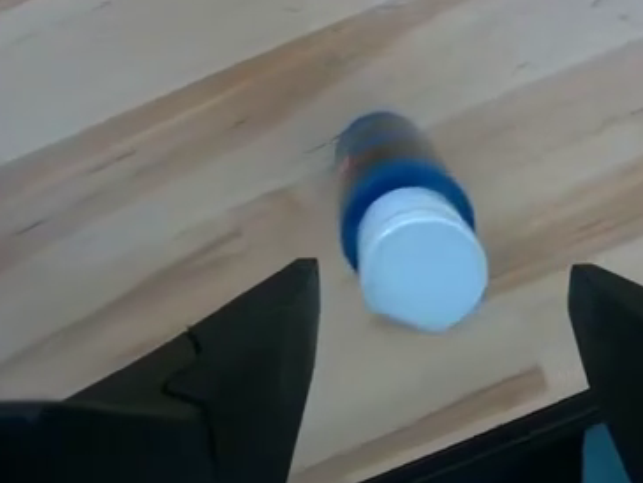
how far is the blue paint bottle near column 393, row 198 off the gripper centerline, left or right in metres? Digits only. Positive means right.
-0.010
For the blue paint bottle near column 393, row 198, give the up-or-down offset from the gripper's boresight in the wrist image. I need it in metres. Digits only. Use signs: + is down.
-0.008
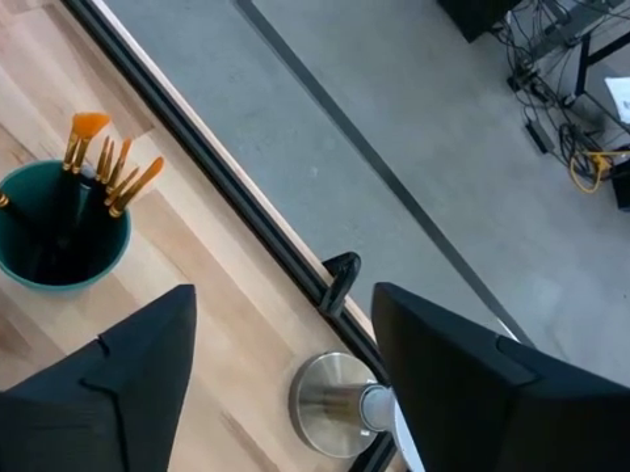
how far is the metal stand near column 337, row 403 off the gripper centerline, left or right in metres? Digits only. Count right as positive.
0.067
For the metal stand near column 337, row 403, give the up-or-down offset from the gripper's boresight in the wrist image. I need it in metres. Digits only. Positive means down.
0.234
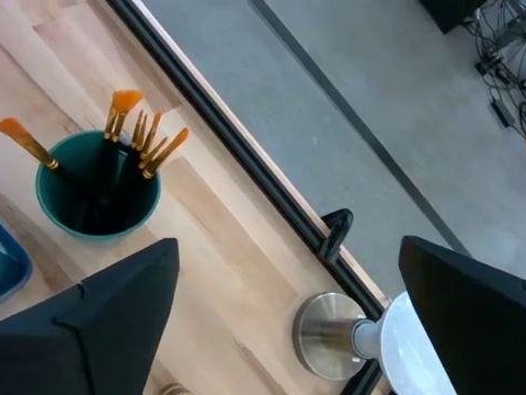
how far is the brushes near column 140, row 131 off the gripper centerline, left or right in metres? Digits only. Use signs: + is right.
-0.107
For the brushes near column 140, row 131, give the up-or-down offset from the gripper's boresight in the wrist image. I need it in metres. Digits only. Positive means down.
-0.005
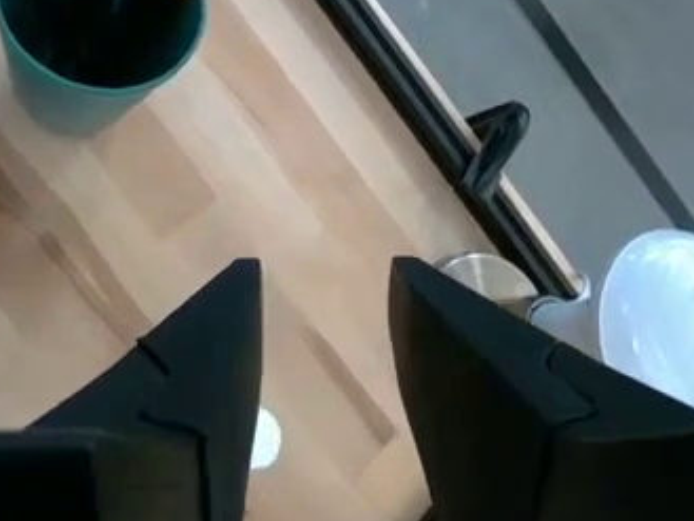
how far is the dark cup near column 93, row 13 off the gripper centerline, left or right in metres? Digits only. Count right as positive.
-0.097
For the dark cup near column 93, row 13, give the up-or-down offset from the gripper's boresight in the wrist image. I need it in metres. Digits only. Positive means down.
-0.013
